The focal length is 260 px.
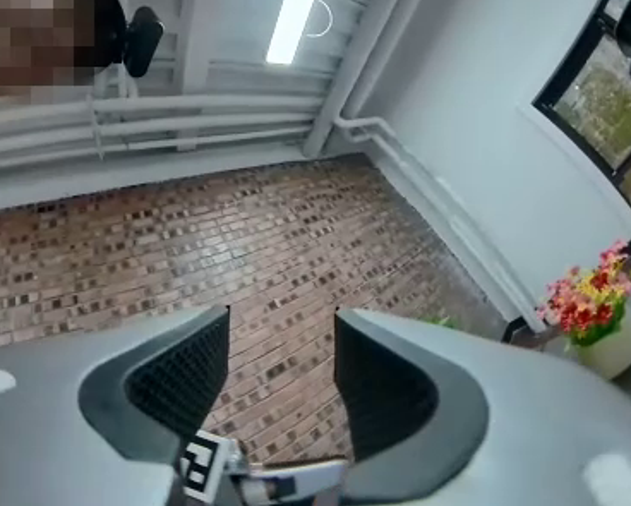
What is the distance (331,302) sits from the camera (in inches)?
64.24

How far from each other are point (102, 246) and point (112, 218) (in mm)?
190

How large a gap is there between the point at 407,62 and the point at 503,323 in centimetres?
256.5

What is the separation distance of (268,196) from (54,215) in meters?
1.42

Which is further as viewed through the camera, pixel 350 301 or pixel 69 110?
pixel 350 301

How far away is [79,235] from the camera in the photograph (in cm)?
111.5

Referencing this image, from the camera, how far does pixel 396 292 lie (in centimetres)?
189.2

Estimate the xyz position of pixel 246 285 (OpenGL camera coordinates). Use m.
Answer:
(-0.384, -0.191, -1.452)

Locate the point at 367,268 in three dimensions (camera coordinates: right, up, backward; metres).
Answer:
(0.373, -0.116, -1.895)

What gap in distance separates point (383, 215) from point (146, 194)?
189.6 centimetres

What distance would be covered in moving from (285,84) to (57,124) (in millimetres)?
1870

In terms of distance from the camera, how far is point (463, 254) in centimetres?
236.6

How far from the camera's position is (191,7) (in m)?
0.90

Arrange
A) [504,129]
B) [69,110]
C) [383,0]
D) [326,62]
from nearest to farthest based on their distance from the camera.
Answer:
[69,110]
[383,0]
[504,129]
[326,62]

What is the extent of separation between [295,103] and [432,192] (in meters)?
1.39

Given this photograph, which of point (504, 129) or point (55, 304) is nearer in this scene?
point (55, 304)

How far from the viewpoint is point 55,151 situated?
983 millimetres

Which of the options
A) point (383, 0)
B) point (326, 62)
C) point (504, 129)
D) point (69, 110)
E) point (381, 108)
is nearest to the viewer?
point (69, 110)

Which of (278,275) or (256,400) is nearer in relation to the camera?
(256,400)

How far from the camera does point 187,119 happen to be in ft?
4.47

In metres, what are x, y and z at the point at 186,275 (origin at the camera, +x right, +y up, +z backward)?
(-0.689, -0.144, -1.325)

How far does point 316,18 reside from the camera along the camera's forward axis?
5.066 feet

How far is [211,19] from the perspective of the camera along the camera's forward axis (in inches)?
38.89
